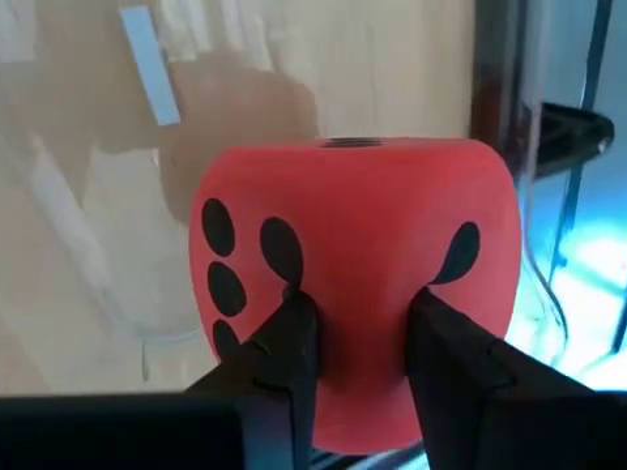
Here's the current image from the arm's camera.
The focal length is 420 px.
[request] I'd like to know which is nearer the camera: the spot at pixel x=241, y=321 or the red die @ x=358, y=248.
[reply] Looks like the red die @ x=358, y=248.
[request] Find which of the spot at pixel x=62, y=312 and the spot at pixel x=392, y=370 lies farther from the camera.
[reply] The more distant is the spot at pixel x=62, y=312.
[request] Quick one: depth of the spot at pixel x=391, y=300?
[reply] That's 0.092 meters.
[request] Does the spot at pixel x=1, y=315 fall at a range of less than 0.3 meters from the camera? Reply YES or NO.
[reply] YES
[request] depth of the spot at pixel x=175, y=268
[reply] Roughly 0.197 meters.
